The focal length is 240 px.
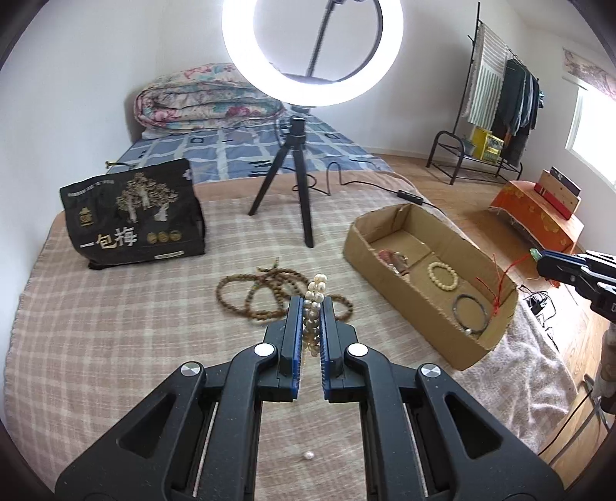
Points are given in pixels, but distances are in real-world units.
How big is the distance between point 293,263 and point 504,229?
162.1 centimetres

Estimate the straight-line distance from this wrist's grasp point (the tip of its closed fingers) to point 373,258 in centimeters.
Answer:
18.1

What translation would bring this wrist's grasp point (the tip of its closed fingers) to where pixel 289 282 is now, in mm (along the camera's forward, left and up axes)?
(176, 24, -16)

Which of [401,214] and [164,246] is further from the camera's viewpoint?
[401,214]

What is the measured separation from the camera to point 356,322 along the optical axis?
0.278 m

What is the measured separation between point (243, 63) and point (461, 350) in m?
0.407

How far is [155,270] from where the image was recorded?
0.985ft

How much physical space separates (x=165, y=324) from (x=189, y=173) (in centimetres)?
19.2

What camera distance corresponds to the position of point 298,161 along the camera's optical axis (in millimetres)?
343

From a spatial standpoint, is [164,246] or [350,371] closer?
[350,371]

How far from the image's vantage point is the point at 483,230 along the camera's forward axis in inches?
45.03

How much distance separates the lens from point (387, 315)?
0.290 metres

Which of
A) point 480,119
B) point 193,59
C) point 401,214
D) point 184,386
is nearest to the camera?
point 184,386

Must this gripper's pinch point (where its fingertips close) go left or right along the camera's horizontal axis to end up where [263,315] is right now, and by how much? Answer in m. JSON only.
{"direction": "left", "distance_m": 0.054}

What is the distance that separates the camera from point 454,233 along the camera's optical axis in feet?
1.147

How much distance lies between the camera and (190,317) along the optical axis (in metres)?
0.256

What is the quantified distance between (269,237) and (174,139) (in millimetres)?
789

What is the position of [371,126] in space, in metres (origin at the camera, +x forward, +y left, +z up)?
(1.694, -0.507, 0.933)

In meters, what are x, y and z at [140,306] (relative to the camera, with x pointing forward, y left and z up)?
(0.248, 0.222, -0.084)

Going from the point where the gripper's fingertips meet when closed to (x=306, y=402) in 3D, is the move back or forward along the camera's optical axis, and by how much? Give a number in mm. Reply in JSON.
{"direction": "forward", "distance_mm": 68}

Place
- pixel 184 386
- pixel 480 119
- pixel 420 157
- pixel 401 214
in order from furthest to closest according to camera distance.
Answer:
pixel 420 157, pixel 480 119, pixel 401 214, pixel 184 386

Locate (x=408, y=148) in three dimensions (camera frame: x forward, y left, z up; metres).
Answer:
(1.918, -0.918, 0.862)

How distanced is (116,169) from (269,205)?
660mm

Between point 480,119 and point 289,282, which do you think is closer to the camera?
point 289,282

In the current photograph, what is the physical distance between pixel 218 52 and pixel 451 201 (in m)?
1.749

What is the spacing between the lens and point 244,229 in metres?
0.394

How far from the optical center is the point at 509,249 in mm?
1035
